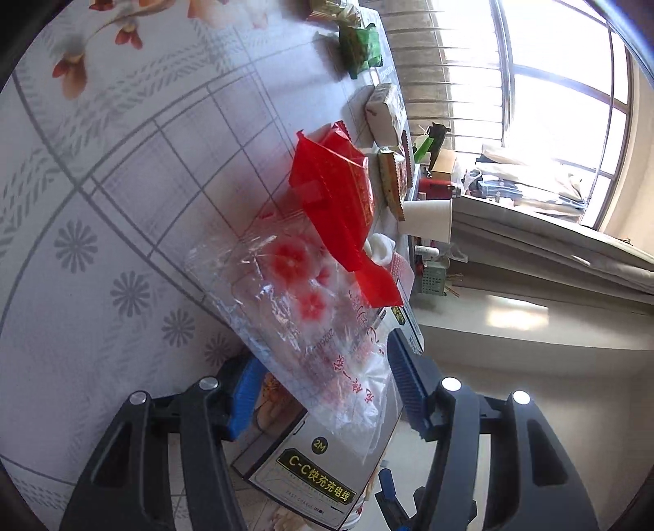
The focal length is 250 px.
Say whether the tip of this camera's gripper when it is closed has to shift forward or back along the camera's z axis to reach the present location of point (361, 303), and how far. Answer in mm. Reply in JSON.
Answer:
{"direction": "forward", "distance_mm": 29}

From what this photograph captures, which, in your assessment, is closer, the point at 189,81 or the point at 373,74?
the point at 189,81

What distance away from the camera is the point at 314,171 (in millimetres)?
109

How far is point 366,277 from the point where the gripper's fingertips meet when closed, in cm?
5.3

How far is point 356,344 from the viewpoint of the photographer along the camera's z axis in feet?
0.485

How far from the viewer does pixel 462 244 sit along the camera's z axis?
116.7 centimetres

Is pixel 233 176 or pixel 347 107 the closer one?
pixel 233 176

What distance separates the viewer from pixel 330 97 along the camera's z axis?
162 mm

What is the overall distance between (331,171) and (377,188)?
183 millimetres

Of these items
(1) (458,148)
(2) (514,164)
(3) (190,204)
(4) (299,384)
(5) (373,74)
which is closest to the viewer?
(3) (190,204)

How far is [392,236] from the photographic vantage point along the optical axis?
14.20 inches

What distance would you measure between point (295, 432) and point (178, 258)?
10.6 cm

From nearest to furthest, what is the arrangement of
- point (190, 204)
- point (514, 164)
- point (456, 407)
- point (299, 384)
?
1. point (456, 407)
2. point (190, 204)
3. point (299, 384)
4. point (514, 164)

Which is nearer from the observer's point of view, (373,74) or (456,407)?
(456,407)

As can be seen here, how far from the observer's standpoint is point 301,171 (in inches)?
4.43

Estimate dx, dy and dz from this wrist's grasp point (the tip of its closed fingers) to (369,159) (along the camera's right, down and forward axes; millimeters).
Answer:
(47, -158, 116)

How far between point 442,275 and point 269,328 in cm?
120.4

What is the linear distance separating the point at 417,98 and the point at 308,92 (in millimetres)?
1972

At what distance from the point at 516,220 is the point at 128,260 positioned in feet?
4.315

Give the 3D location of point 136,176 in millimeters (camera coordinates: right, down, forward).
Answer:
(-63, -33, 62)

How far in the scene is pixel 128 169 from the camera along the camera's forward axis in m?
0.058

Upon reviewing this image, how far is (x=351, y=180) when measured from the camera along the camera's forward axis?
0.374 feet

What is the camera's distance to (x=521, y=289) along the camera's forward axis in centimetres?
114.2

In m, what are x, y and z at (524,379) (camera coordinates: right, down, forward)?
(1.458, 0.772, 1.301)

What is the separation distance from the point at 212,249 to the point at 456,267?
131.4 cm

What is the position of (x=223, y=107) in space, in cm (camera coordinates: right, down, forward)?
(-4.5, -7.3, 8.6)

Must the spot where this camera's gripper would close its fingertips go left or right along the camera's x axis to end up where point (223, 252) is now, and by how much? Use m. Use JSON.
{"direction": "left", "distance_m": 0.044}
